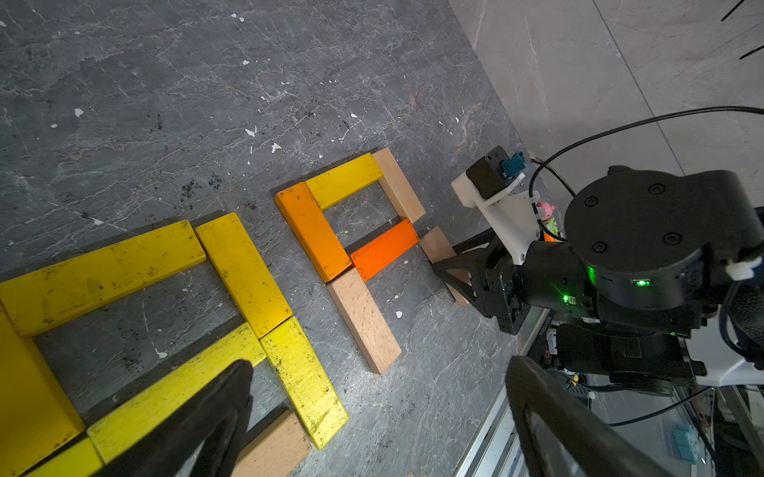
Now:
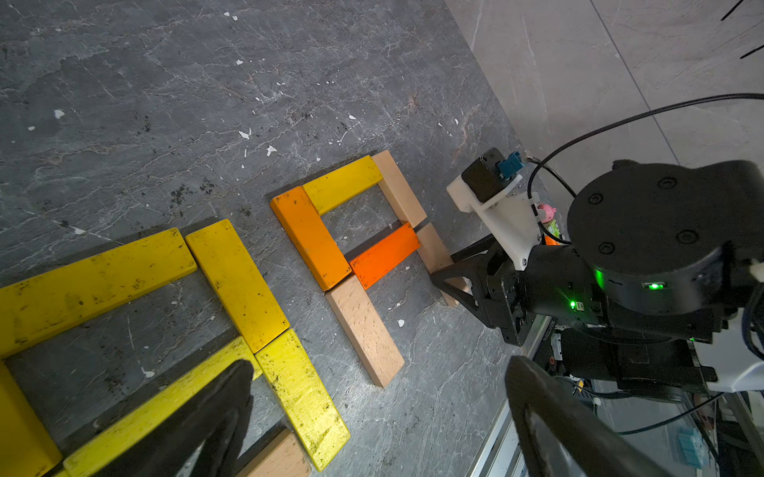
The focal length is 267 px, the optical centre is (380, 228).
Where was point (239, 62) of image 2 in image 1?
[245, 62]
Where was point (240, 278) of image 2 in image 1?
[246, 268]
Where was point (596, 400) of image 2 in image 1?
[590, 394]
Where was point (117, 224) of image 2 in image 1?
[132, 216]
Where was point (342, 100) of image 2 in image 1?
[344, 99]
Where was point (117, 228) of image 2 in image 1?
[132, 220]
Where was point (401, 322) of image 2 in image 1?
[399, 314]
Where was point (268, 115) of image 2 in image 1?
[273, 113]
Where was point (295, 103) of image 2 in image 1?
[299, 102]
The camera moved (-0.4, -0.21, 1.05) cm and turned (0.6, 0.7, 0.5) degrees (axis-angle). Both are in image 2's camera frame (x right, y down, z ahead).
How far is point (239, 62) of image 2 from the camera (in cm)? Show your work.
Match in image 1: (245, 62)
Lens distortion: small, but non-square pixels can throw off triangulation
Depth ≈ 26.1 cm
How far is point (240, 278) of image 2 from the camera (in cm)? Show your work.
Match in image 1: (246, 268)
Lens distortion: small
With the camera's turn undone = (246, 268) rotated by (-0.6, -0.7, -0.5) degrees = (242, 272)
Disparity in y = 272 - 278 = -6 px, too small to triangulate
Depth ≈ 19.3 cm
